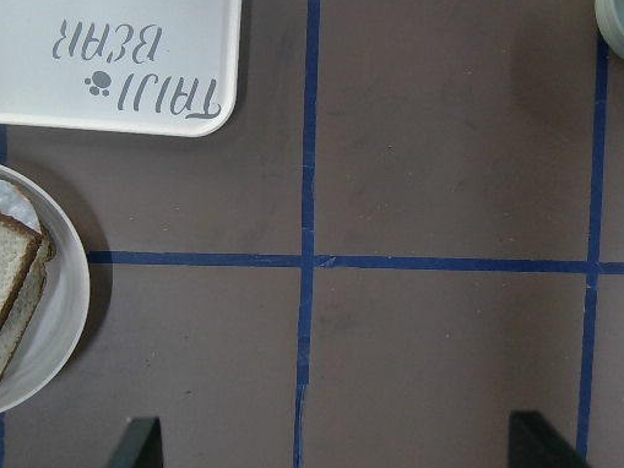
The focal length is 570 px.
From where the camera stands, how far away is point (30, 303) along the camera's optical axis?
44.2cm

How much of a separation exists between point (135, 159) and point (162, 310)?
4.84 inches

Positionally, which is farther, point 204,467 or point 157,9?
point 204,467

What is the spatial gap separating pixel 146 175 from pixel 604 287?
38.8 cm

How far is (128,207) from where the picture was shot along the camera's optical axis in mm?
451

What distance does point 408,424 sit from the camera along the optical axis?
0.480m

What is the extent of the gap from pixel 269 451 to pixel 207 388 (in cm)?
7.3

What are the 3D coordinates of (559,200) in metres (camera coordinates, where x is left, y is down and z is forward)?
(-0.203, -0.028, 0.477)

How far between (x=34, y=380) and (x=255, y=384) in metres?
0.174

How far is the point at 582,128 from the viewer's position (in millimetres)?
474

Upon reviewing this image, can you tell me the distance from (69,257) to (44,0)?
202mm

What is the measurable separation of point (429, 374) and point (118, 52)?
36.2 cm

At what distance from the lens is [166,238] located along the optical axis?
0.454 m

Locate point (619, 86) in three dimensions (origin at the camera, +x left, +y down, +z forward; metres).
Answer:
(-0.252, -0.121, 0.474)

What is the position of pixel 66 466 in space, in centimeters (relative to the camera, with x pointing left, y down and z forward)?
(20.0, 19.0, 46.1)

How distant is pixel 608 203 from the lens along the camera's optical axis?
480 millimetres

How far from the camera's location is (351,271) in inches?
18.41

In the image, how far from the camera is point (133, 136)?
17.57 inches

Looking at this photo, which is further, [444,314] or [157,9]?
[444,314]

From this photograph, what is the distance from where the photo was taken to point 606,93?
47.3 centimetres
